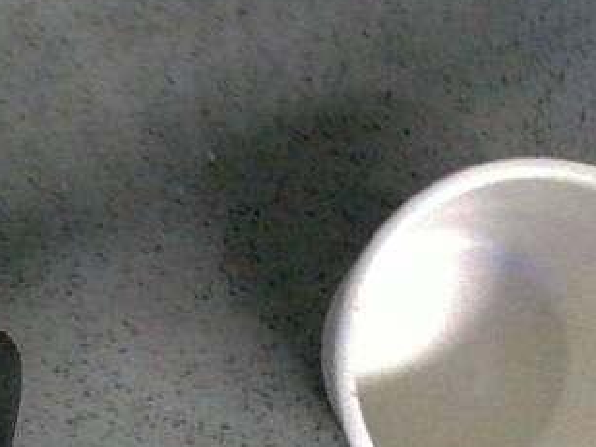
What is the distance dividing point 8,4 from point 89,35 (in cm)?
3.2

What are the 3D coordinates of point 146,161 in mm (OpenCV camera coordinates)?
(-51, -21, 258)

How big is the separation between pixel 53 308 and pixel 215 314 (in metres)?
0.052

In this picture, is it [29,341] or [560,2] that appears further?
[560,2]

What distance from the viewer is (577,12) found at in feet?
0.916

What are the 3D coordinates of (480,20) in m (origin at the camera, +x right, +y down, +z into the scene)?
(0.065, -0.073, 0.277)

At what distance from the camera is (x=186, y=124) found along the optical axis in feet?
0.860

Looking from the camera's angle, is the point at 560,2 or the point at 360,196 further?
the point at 560,2

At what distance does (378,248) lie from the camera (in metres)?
0.170

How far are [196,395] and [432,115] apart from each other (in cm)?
12.3

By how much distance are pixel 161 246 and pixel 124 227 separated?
14mm

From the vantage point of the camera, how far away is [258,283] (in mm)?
251

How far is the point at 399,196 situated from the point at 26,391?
0.446 feet

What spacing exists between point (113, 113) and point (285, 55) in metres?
0.063

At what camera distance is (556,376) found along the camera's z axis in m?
0.249

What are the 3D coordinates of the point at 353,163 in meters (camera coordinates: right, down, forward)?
(0.018, -0.020, 0.262)

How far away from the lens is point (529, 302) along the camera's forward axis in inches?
9.93

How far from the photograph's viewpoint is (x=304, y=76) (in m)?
0.268

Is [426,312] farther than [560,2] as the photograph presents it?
No

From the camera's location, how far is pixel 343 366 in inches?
6.44

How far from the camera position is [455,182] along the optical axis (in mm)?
176
